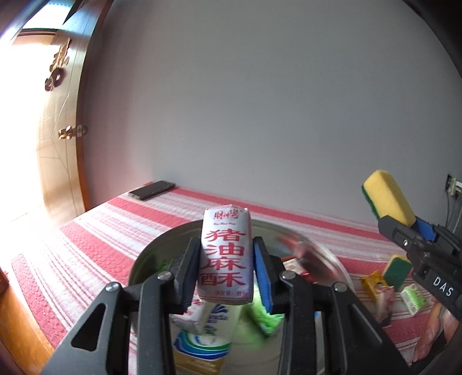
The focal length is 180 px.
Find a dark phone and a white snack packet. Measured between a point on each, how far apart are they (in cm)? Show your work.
Dark phone: pixel (153, 189), depth ≈ 53.0 cm
White snack packet: pixel (225, 280), depth ≈ 9.4 cm
Difference in the image plane ≈ 24.3 cm
Depth difference = 53.0 − 9.4 = 43.6 cm
Distance = √(difference in the image plane² + depth difference²) = √(24.3² + 43.6²) = 49.9 cm
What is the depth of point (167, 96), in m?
0.52
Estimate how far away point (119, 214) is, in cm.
37.9
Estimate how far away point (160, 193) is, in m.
0.53
